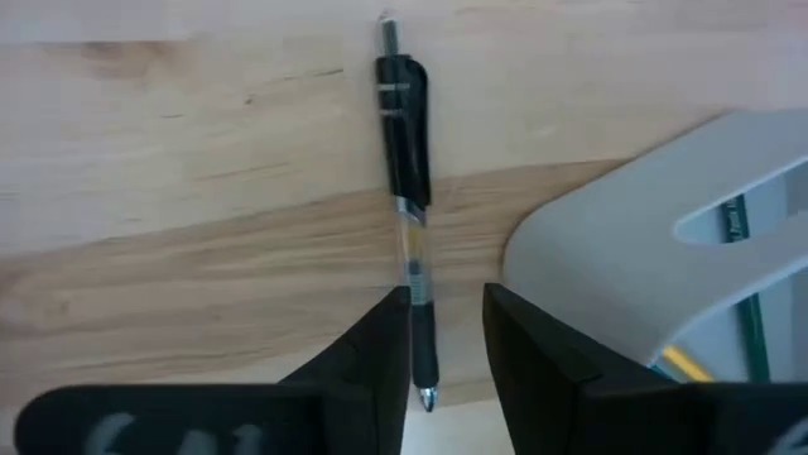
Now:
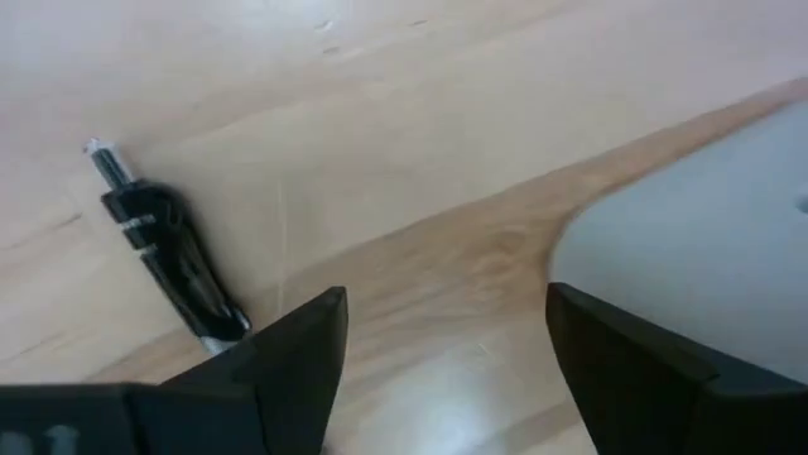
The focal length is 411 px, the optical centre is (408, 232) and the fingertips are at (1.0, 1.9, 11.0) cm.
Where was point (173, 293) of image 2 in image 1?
[394, 156]
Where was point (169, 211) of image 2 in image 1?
[420, 86]
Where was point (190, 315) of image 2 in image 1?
[396, 178]
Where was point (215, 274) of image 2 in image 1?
[424, 151]
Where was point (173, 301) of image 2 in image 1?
[390, 162]
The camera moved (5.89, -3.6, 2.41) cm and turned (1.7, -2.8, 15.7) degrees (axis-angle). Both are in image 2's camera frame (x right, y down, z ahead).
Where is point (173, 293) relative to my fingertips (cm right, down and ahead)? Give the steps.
Same point in image 1: (394, 156)
Lens distortion: small
Corrected for the turn = (394, 156) rotated by (-1.7, 2.8, -15.7) degrees = (396, 172)
Disparity in x = 396 - 173 = 223 px
Pixels from centre = 396 - 408 = -12 px
Depth = (focal length × move right - pixels from centre × move ahead) / disparity = (411 × 5.89 - (-12) × 2.41) / 223 = (2420.79 - (-28.92)) / 223 = 2449.71 / 223 = 11.0 cm
Right of the camera = (x - centre x) × depth / focal length = (173 - 408) × 11.0 / 411 = -6.3 cm
Down from the camera = (y - centre y) × depth / focal length = (293 - 232) × 11.0 / 411 = 1.6 cm
From the fingertips = (right, down, depth) - fingertips = (-6.3, 1.6, 11.0) - (1.0, 1.9, 11.0) = (-7.3, -0.3, 0.0) cm
Would closing now pinch that exact spot? no
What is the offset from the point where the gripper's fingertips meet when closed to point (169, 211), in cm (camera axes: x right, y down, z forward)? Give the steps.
Same point in image 1: (420, 86)
Lens distortion: small
Corrected for the turn = (420, 86) rotated by (-1.7, 2.8, -15.7) degrees = (402, 99)
Disparity in x = 402 - 169 = 233 px
Pixels from centre = 402 - 408 = -6 px
Depth = (focal length × move right - pixels from centre × move ahead) / disparity = (411 × 5.89 - (-6) × 2.41) / 233 = (2420.79 - (-14.46)) / 233 = 2435.25 / 233 = 10.5 cm
Right of the camera = (x - centre x) × depth / focal length = (169 - 408) × 10.5 / 411 = -6.1 cm
Down from the camera = (y - centre y) × depth / focal length = (211 - 232) × 10.5 / 411 = -0.5 cm
From the fingertips = (right, down, depth) - fingertips = (-6.1, -0.5, 10.5) - (1.0, 1.9, 11.0) = (-7.1, -2.4, -0.5) cm
Would closing now pinch that exact spot? no
